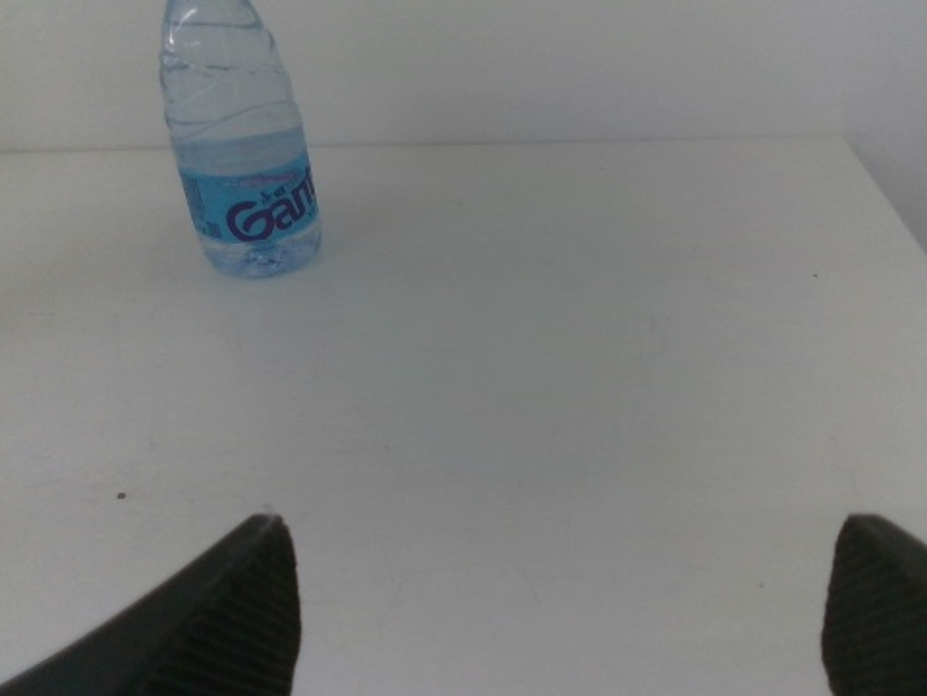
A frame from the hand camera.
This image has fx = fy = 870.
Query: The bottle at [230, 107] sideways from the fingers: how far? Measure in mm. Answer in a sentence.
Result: The left/right gap between the gripper fingers and the bottle at [230, 107] measures 146 millimeters left.
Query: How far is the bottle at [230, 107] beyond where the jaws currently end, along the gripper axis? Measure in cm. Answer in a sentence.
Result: Looking down the gripper's axis, the fingertips are behind the bottle at [230, 107] by 33.9 centimeters.
